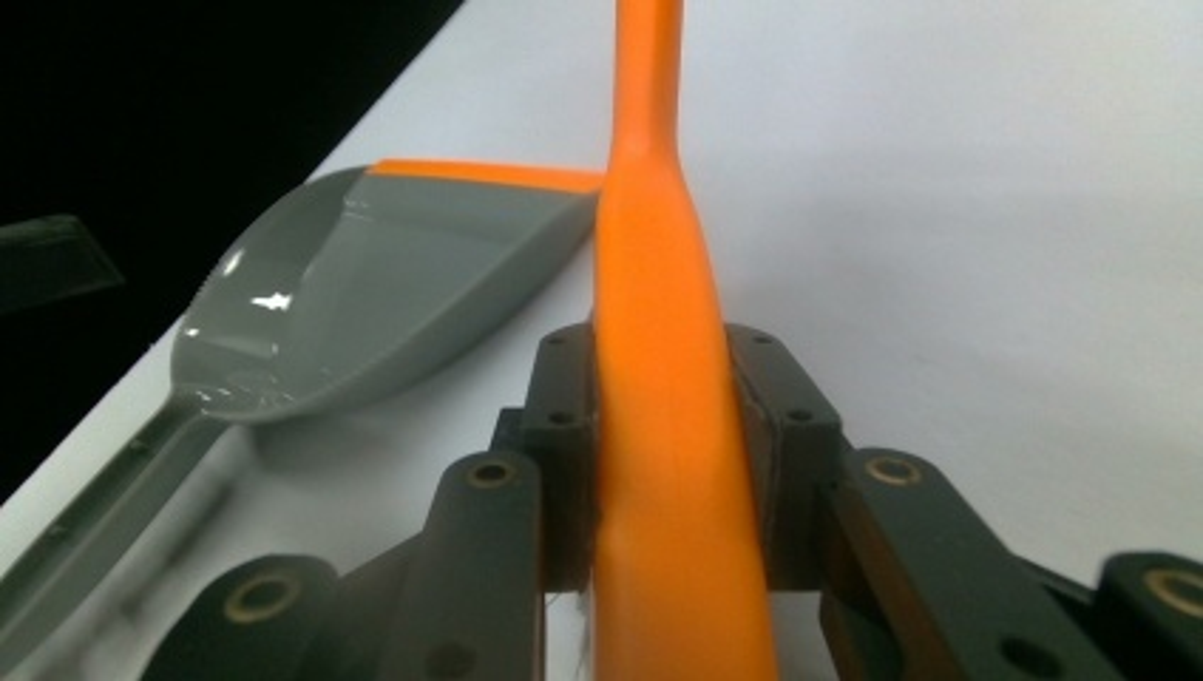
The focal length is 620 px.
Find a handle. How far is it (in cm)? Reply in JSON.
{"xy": [61, 568], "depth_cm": 18.8}
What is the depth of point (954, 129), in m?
0.17
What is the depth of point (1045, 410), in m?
0.12
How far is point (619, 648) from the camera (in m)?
0.07
